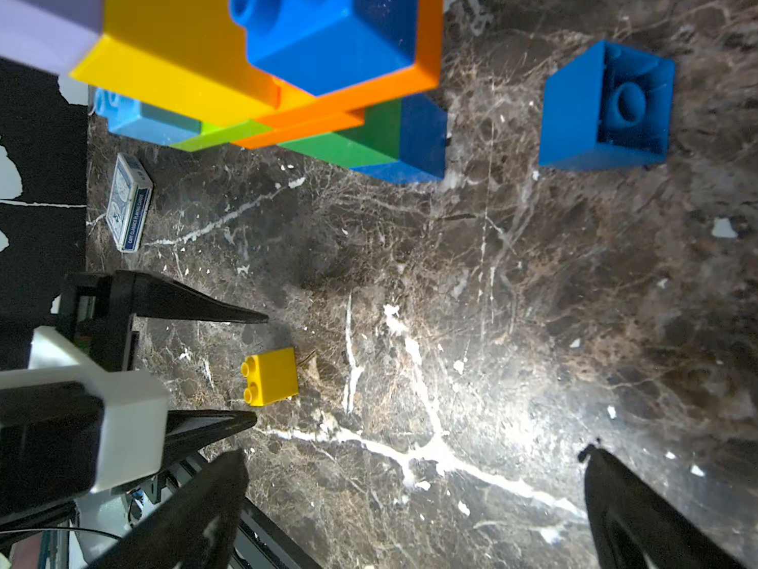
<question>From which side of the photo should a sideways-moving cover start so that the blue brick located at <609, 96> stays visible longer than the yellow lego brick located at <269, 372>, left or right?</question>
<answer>Left</answer>
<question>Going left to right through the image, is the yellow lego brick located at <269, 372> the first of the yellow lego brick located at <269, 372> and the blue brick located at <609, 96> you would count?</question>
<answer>Yes</answer>
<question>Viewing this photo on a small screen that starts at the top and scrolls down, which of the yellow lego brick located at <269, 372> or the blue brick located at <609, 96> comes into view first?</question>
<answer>The blue brick</answer>
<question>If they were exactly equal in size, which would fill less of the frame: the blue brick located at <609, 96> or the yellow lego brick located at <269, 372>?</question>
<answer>The yellow lego brick</answer>
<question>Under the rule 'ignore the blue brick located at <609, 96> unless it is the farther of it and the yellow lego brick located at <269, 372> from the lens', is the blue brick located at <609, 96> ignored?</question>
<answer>Yes</answer>
